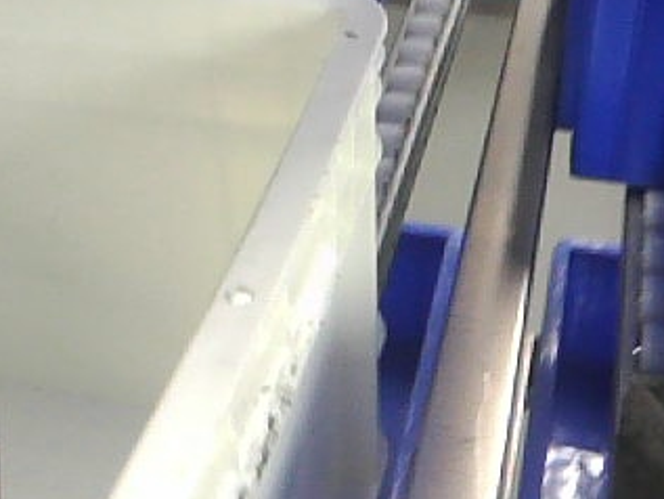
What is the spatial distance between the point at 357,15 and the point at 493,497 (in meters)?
0.212

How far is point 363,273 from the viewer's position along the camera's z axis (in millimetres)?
371

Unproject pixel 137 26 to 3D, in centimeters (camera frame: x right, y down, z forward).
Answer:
(-7.0, -8.0, 36.6)

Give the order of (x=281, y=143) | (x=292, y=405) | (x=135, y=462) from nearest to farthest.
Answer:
(x=135, y=462) → (x=292, y=405) → (x=281, y=143)

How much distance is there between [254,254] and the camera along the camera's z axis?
0.263 m

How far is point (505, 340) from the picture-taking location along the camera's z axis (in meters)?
0.505

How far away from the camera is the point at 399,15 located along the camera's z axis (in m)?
0.847

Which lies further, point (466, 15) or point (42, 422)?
point (466, 15)

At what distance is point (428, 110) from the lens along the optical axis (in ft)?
2.452

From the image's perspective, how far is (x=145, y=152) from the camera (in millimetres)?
396

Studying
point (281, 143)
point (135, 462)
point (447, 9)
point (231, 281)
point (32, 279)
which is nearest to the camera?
point (135, 462)

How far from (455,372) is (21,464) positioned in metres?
0.201

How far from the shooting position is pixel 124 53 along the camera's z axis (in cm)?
37.3

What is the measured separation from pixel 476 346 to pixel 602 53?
0.633 feet

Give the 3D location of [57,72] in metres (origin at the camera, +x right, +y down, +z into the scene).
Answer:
(-0.102, -0.066, 0.381)

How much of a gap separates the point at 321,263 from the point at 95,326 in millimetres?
188

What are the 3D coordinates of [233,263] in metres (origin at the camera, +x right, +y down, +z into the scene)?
(-0.025, 0.004, 0.261)

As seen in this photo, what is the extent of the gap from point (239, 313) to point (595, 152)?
42.8cm

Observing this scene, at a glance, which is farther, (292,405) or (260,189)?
(260,189)

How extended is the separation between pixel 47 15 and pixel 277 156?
0.319ft

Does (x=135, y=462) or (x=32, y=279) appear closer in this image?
(x=135, y=462)

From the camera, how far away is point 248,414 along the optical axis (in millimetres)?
253

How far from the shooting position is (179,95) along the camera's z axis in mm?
379
